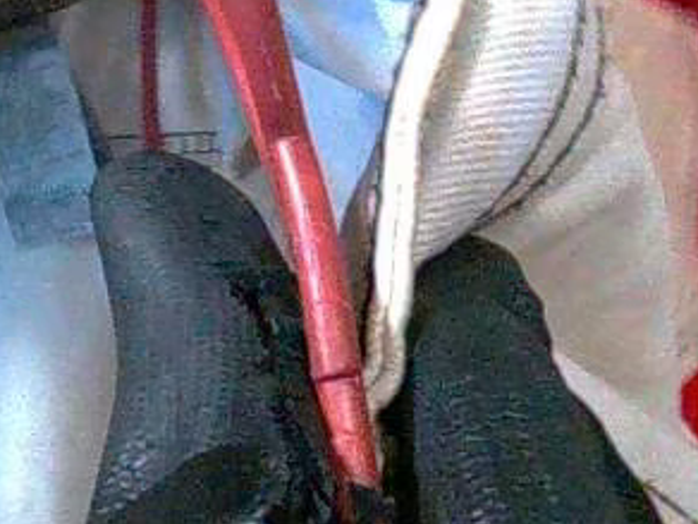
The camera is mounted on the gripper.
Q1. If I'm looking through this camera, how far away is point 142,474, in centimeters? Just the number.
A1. 6.1

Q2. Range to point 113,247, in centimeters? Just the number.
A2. 7.8

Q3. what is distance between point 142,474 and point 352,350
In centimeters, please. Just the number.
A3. 1.6

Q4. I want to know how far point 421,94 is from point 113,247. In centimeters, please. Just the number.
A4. 2.8

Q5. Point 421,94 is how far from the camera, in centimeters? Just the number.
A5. 7.6

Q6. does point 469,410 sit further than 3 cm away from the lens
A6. yes

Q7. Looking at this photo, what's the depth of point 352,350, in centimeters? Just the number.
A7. 6.6

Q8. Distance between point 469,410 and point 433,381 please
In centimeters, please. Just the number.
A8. 0.4

